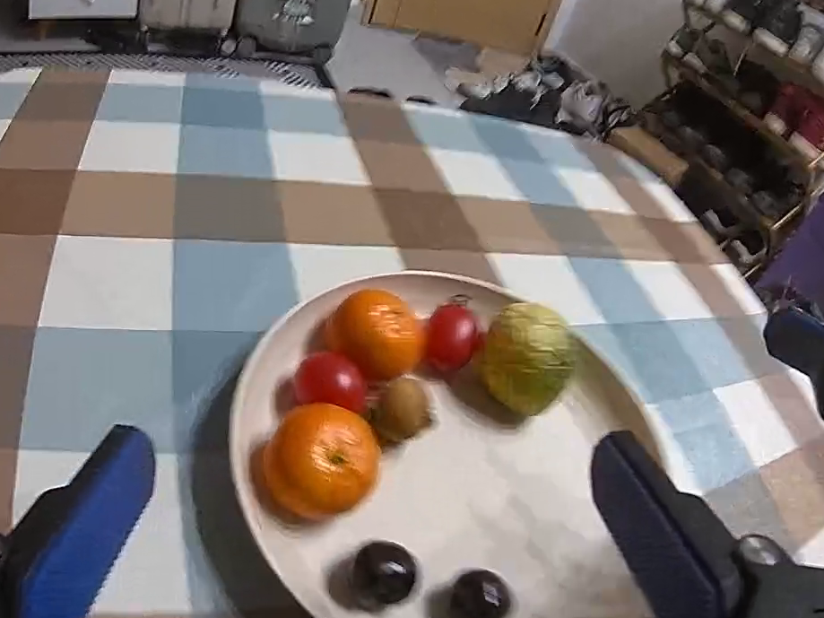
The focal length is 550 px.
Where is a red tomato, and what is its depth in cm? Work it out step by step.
Position in the image: (331, 382)
Opposite edges: (295, 374), (365, 386)
Span in pixels = √((365 - 295)² + (386 - 374)²) = 71 px
True span ≈ 2.8 cm
Depth = focal length · true span / span in pixels = 550 · 2.8 / 71 = 21.7 cm
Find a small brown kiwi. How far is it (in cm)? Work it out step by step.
Position in the image: (403, 409)
Opposite edges: (387, 383), (415, 436)
Span in pixels = √((415 - 387)² + (436 - 383)²) = 60 px
True span ≈ 2.4 cm
Depth = focal length · true span / span in pixels = 550 · 2.4 / 60 = 22.0 cm
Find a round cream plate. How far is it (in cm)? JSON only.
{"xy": [620, 396], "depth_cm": 25.9}
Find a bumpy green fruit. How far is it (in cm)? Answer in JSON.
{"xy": [528, 357], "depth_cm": 23.5}
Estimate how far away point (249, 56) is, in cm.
163.7
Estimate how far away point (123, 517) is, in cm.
9.3
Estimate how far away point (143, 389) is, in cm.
21.8
